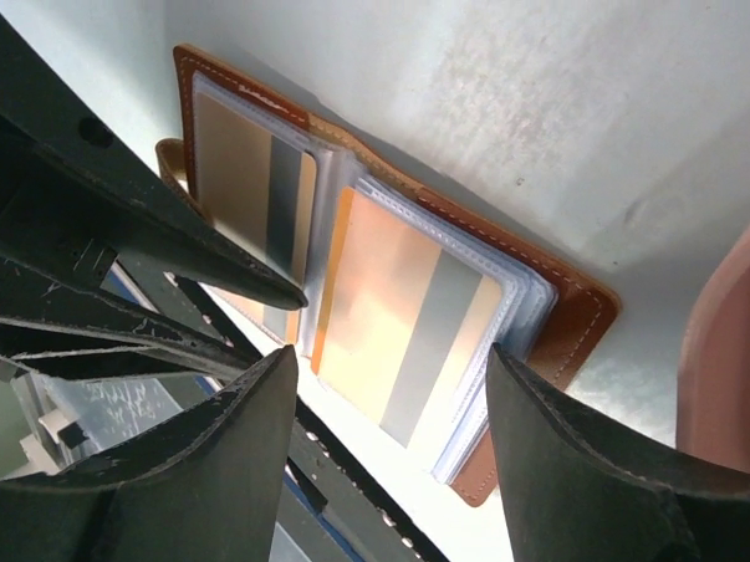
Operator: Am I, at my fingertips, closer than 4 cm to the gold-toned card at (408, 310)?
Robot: yes
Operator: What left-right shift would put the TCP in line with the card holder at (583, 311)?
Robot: right: 2 in
